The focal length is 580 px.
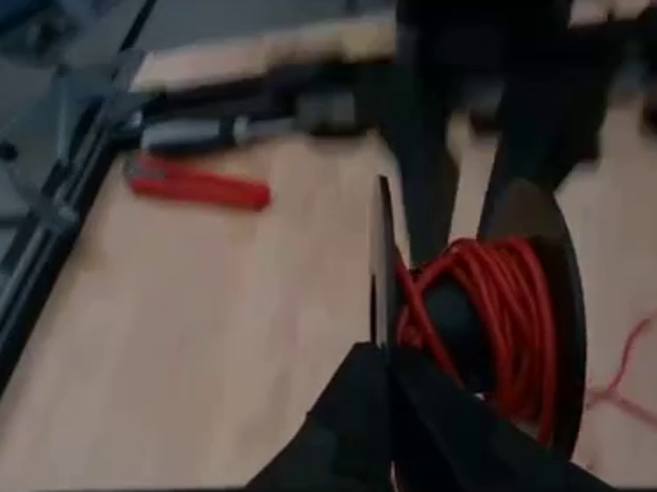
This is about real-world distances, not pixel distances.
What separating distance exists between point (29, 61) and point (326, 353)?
1823 mm

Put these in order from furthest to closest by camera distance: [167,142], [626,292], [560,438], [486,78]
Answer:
1. [167,142]
2. [626,292]
3. [486,78]
4. [560,438]

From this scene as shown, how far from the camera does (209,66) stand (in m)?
0.650

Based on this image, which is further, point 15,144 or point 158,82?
point 15,144

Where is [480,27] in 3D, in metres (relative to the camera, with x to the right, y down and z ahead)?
(0.055, -0.079, 0.209)

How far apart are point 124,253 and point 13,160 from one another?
2.000 meters

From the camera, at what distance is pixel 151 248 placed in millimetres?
470

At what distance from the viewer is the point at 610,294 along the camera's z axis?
344 mm

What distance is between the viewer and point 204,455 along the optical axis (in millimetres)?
336

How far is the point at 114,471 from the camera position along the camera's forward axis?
34.2 cm

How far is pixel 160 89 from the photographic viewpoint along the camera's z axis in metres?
0.598

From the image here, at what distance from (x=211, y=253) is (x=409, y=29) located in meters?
0.277

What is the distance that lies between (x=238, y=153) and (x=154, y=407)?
0.824 ft

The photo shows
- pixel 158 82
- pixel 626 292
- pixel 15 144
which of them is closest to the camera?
pixel 626 292

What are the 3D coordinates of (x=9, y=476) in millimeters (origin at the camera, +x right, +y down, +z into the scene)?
(-201, 146, 356)

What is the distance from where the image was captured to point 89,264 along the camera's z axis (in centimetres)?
47.5

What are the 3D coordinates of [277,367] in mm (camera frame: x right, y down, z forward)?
(-33, 78, 365)

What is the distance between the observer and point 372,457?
0.063 meters

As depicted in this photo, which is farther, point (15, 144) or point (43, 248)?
point (15, 144)

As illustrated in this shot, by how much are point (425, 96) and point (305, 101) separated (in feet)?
0.258

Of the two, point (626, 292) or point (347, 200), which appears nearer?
point (626, 292)

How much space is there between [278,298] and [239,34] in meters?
2.238

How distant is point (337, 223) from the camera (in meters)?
0.440
